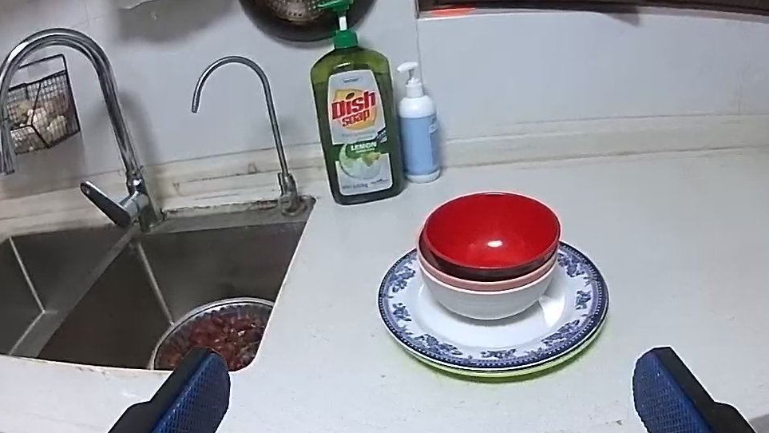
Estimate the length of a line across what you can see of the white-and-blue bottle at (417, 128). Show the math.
Real span ≈ 17.8 cm
Edges: (413, 62), (422, 182)
Span in the image = √((422 − 413)² + (182 − 62)²) = 120 px
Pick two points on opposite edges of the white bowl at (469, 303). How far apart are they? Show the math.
Real span ≈ 9.3 cm
Edges: (431, 293), (542, 294)
Span in the image = √((542 − 431)² + (294 − 293)²) = 111 px
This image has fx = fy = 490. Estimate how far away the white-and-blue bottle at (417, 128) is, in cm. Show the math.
Depth = focal length × real span / span in the image = 490 × 17.8 / 120 = 72.7 cm
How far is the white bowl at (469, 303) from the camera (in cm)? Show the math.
Depth = focal length × real span / span in the image = 490 × 9.3 / 111 = 41.1 cm
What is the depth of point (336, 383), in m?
0.391
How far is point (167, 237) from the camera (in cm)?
70.7
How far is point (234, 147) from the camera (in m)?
0.771
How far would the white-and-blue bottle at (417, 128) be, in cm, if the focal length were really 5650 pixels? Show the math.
Depth = focal length × real span / span in the image = 5650 × 17.8 / 120 = 838.1 cm
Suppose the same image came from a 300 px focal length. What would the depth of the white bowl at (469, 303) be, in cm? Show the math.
Depth = focal length × real span / span in the image = 300 × 9.3 / 111 = 25.1 cm
